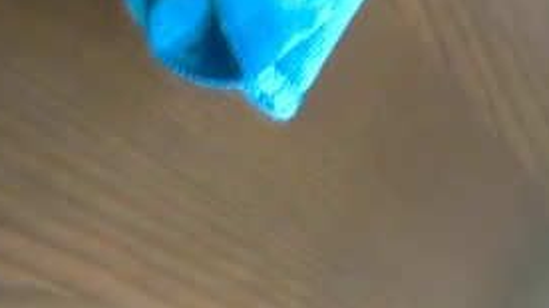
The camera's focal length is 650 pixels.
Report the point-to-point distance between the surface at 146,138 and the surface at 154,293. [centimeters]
6 centimeters.
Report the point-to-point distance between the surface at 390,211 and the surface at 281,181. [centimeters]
10 centimeters.
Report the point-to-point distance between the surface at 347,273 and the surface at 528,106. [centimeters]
22 centimeters.
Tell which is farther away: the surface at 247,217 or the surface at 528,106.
The surface at 528,106.
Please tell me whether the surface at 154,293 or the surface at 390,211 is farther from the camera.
The surface at 390,211.
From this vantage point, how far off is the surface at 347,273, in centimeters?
35 centimeters.
